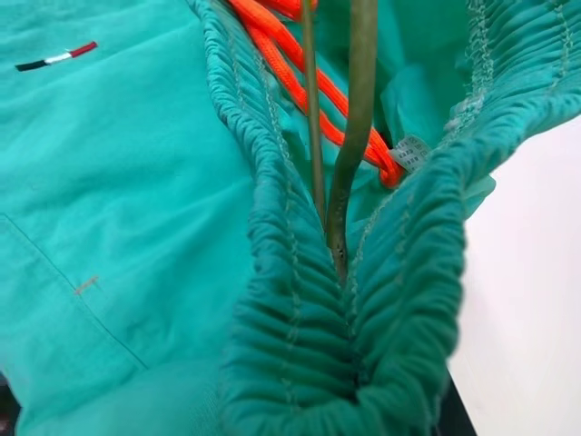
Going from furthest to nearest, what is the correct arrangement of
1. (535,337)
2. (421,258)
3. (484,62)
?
(535,337) > (484,62) > (421,258)

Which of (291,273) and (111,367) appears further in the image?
(111,367)

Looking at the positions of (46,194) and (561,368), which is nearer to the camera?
(46,194)

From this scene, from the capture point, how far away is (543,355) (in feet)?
0.681

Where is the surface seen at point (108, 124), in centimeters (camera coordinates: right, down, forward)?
(-6.0, -3.1, 12.0)

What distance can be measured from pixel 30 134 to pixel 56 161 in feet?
0.046

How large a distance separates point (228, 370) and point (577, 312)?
0.250 m

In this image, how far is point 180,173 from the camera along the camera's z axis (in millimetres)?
118

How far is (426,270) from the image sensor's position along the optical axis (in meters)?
0.061

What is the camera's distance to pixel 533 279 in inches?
8.44

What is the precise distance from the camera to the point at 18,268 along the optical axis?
0.105 metres

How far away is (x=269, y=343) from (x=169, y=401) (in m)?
0.040

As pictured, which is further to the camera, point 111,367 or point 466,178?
point 111,367

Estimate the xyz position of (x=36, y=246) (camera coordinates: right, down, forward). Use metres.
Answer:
(-0.075, 0.009, 0.107)

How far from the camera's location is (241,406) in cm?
5.8

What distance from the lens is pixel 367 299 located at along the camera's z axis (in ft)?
0.227

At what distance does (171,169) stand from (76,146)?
32 millimetres

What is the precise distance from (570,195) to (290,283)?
25.0cm

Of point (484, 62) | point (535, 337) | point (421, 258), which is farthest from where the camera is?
point (535, 337)

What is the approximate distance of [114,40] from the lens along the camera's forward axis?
0.134m

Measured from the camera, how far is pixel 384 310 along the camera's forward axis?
64 mm

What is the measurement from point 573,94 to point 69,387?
0.139 meters

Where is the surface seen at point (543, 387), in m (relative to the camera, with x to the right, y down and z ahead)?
(0.149, 0.098, 0.204)
